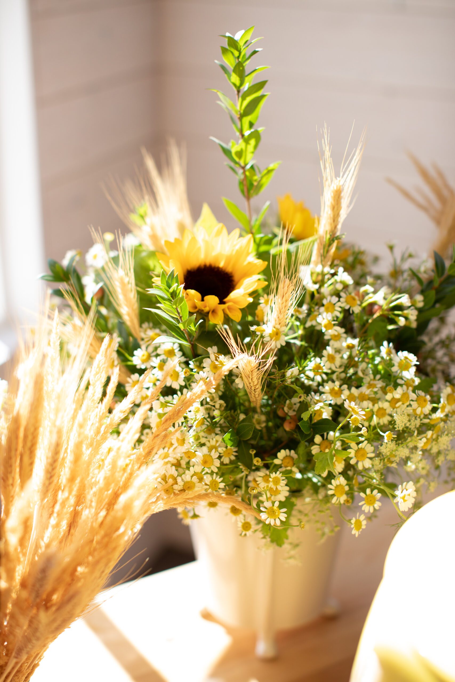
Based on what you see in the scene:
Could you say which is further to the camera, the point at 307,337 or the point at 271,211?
the point at 271,211

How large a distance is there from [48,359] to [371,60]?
962 millimetres

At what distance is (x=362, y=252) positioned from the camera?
2.14 feet

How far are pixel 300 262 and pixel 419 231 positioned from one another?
27.2 inches

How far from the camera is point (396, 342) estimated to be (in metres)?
0.60

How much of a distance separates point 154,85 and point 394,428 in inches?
43.8

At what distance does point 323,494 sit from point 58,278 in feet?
1.10

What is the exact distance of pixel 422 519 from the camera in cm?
43

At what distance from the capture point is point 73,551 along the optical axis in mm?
315

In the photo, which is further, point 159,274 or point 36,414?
point 159,274

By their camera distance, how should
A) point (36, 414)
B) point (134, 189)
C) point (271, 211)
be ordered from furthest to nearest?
point (134, 189) → point (271, 211) → point (36, 414)

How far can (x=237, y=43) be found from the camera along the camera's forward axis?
47cm

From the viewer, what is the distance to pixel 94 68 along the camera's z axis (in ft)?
3.74

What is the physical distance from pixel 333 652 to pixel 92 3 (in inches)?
44.4

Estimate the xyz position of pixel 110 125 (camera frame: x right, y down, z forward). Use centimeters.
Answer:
(-25, -45, 123)

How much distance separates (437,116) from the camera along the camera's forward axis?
3.52 ft

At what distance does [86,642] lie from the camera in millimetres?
636

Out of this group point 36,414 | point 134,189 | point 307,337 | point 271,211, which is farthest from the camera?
point 134,189

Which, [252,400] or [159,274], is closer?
[252,400]

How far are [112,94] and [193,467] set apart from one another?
0.99 m

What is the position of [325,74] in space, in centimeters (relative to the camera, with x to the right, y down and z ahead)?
(19, -52, 115)

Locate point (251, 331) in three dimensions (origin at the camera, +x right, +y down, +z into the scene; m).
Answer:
(0.02, -0.01, 0.52)

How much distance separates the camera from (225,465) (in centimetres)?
49
